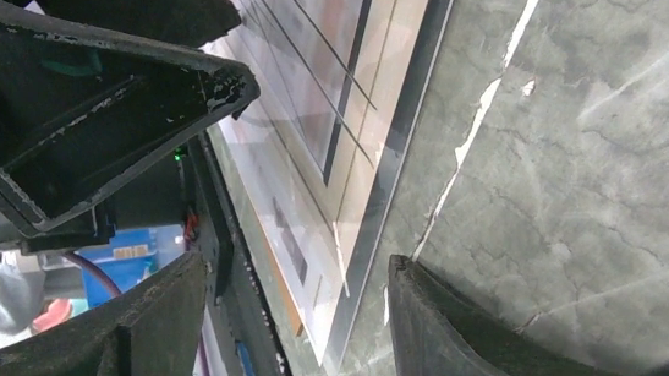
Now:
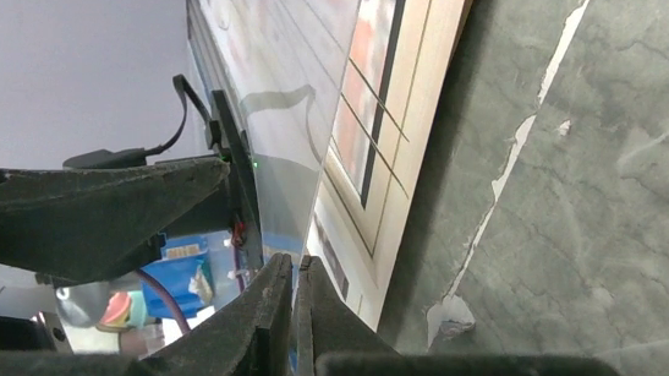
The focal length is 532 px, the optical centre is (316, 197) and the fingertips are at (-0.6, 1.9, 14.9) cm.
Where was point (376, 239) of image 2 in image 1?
[338, 217]
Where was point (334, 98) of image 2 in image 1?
[302, 76]
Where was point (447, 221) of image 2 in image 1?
[408, 193]
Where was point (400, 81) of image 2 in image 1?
[371, 48]
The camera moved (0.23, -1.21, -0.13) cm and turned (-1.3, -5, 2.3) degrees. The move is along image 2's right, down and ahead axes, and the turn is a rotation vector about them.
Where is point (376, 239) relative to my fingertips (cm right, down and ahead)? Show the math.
In image 1: (338, 217)
Lens distortion: small
Corrected for the turn = (338, 217) rotated by (1.3, 5, -2.3) degrees = (385, 203)
Parallax in y = 203 - 239 = -36 px
Pixels from centre = 203 - 197 = 6 px
Depth = (focal length · move down - pixels from centre · move ahead) / parallax = (532 · (-1.21) - 6 · (-0.13)) / (-36) = (-643.72 - (-0.78)) / (-36) = -642.94 / (-36) = 17.9 cm
Right of the camera = (x - centre x) · depth / focal length = (376 - 316) · 17.9 / 532 = 2.0 cm
Down from the camera = (y - centre y) · depth / focal length = (239 - 197) · 17.9 / 532 = 1.4 cm
Offset = (right, down, depth) - fingertips = (2.0, 1.4, 17.9) - (-0.6, 1.9, 14.9) = (2.6, -0.5, 3.0) cm
Between the fingers? no
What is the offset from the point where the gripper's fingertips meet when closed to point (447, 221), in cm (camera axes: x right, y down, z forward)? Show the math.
In image 1: (408, 193)
Lens distortion: small
Corrected for the turn = (408, 193) rotated by (1.3, 5, -2.3) degrees = (456, 176)
Parallax in y = 176 - 221 = -45 px
Pixels from centre = 176 - 197 = -21 px
Depth = (focal length · move down - pixels from centre · move ahead) / parallax = (532 · (-1.21) - (-21) · (-0.13)) / (-45) = (-643.72 - 2.73) / (-45) = -646.45 / (-45) = 14.4 cm
Right of the camera = (x - centre x) · depth / focal length = (447 - 316) · 14.4 / 532 = 3.5 cm
Down from the camera = (y - centre y) · depth / focal length = (221 - 197) · 14.4 / 532 = 0.6 cm
Offset = (right, down, depth) - fingertips = (3.5, 0.6, 14.4) - (-0.6, 1.9, 14.9) = (4.1, -1.3, -0.5) cm
Between the fingers? maybe
